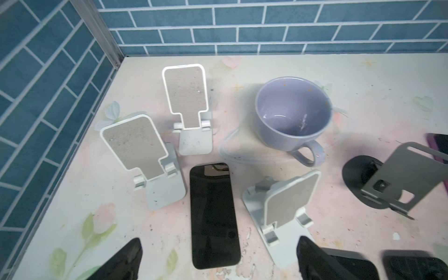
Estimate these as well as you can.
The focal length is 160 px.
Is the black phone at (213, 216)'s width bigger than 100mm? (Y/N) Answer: N
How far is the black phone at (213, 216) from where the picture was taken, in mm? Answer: 254
